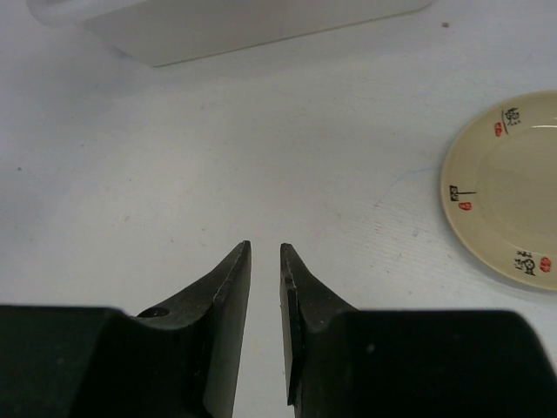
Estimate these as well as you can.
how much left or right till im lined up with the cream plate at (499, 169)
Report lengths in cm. My estimate is 18.2 centimetres to the right.
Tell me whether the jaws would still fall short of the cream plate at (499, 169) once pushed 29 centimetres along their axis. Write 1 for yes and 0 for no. 0
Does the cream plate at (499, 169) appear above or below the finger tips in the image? In the image, the cream plate at (499, 169) is above the finger tips.
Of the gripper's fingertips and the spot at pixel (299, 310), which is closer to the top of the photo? The gripper's fingertips are closer to the top edge than the spot at pixel (299, 310).
